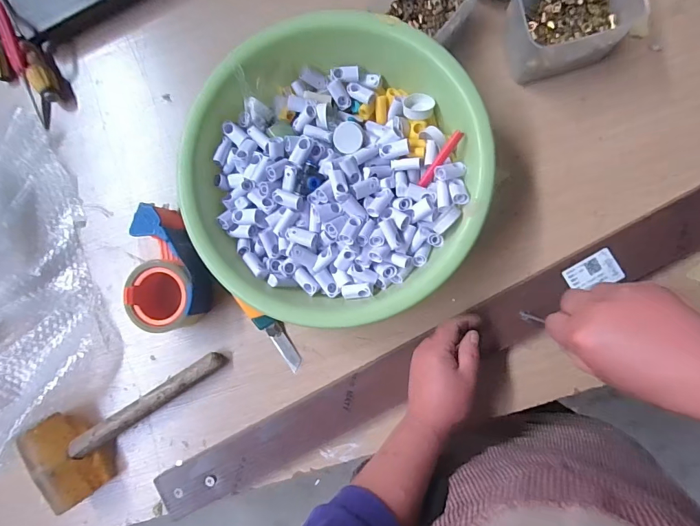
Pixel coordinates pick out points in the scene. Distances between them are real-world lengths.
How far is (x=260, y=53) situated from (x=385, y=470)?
1.518 ft

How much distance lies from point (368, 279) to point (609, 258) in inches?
11.57

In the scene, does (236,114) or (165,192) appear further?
(165,192)

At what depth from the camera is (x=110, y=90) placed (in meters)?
0.590

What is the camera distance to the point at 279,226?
0.463 meters

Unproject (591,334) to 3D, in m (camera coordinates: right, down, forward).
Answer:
(0.176, 0.052, 0.296)

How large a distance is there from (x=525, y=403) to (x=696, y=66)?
46.7 cm

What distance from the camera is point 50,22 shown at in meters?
0.569

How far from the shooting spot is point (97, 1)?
0.575 meters

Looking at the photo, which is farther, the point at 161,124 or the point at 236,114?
the point at 161,124

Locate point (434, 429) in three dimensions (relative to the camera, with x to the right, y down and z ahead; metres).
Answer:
(0.087, 0.170, 0.414)

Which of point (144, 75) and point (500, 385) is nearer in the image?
point (500, 385)

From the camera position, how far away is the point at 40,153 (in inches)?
23.36

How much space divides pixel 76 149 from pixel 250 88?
0.310m

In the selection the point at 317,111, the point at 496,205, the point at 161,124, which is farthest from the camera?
the point at 161,124

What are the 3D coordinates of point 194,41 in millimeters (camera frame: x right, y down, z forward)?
(-228, -325, 596)

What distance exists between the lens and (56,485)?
0.514m

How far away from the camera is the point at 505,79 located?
1.728 feet

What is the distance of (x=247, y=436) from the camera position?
519mm

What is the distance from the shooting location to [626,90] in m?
0.514

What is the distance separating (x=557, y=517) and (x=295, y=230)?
0.343 m

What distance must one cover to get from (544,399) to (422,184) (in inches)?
12.06

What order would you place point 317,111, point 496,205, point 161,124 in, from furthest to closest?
point 161,124
point 496,205
point 317,111
